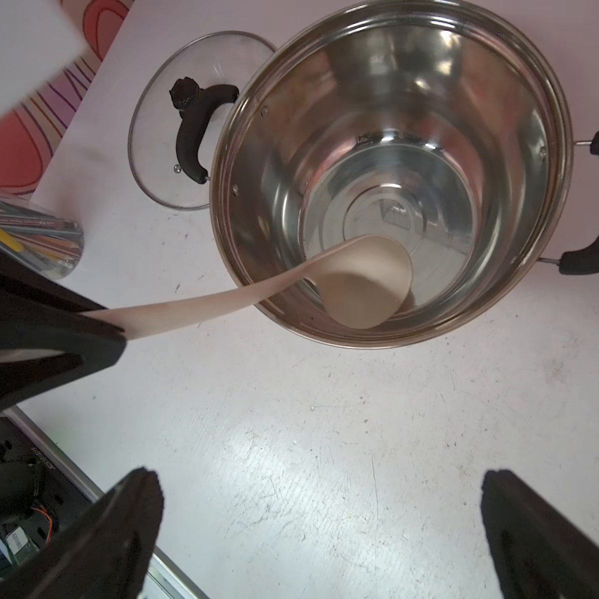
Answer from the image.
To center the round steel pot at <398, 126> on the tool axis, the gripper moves 0.07 m right and 0.08 m up.
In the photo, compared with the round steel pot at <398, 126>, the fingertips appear lower.
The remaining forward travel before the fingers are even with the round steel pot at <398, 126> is 0.32 m.
